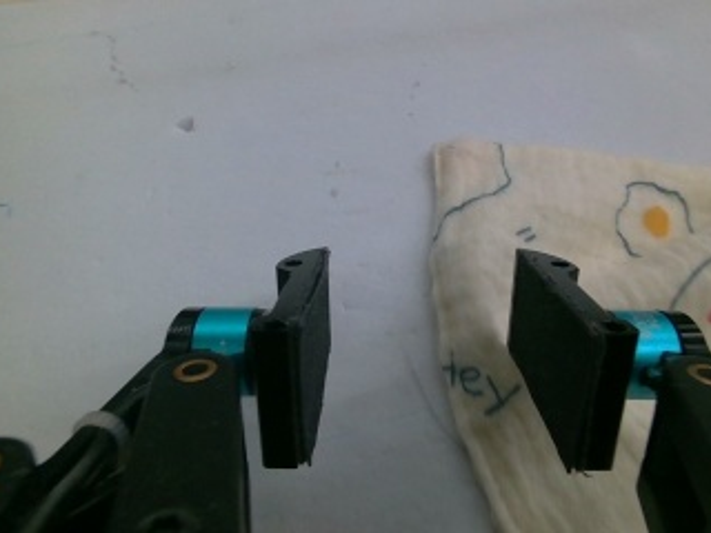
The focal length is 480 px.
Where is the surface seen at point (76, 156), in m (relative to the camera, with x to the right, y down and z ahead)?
(-0.090, -0.036, 0.160)

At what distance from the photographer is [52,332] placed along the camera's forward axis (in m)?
0.126

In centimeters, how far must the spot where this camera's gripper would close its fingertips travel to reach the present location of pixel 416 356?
1.9

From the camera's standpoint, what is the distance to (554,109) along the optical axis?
178 mm

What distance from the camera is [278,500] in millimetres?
105

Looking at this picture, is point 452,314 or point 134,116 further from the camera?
point 134,116

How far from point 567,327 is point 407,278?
63 millimetres

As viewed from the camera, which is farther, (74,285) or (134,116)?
(134,116)

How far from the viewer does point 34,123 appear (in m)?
0.168

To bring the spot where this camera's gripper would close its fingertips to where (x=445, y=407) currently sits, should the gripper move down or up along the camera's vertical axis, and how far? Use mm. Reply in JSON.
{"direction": "down", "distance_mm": 27}

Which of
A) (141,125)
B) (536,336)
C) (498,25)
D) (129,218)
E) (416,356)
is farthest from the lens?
(498,25)

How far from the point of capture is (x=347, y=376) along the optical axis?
120 mm

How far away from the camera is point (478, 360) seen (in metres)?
0.122

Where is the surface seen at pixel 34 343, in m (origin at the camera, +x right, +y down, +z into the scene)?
(-0.081, 0.019, 0.124)

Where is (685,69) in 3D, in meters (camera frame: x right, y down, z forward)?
(0.138, -0.082, 0.195)

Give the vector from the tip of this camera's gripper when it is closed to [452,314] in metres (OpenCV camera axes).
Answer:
(0.012, 0.005, 0.017)

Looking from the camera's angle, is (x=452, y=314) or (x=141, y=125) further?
(x=141, y=125)

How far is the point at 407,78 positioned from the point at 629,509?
6.17 inches

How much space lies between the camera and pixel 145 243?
0.141 m

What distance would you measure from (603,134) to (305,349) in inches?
5.90

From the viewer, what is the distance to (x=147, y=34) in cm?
19.9

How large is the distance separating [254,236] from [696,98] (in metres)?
0.180

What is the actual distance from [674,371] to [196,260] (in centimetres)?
11.7

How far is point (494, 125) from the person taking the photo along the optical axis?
0.566 feet

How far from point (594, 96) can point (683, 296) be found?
102 millimetres

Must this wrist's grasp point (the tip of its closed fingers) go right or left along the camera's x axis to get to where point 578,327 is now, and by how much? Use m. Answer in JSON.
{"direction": "right", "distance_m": 0.020}

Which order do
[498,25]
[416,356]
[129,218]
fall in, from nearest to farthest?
1. [416,356]
2. [129,218]
3. [498,25]
